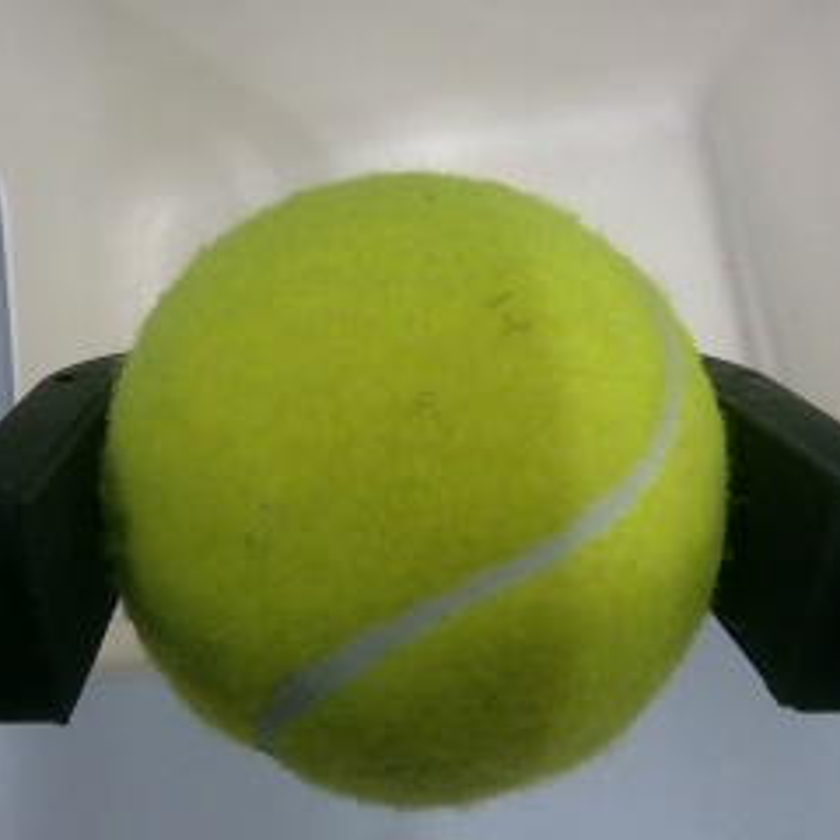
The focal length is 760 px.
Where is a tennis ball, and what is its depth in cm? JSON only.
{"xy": [411, 491], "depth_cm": 6.6}
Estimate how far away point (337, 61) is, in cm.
26.6
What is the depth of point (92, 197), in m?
0.26
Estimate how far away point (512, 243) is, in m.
0.08
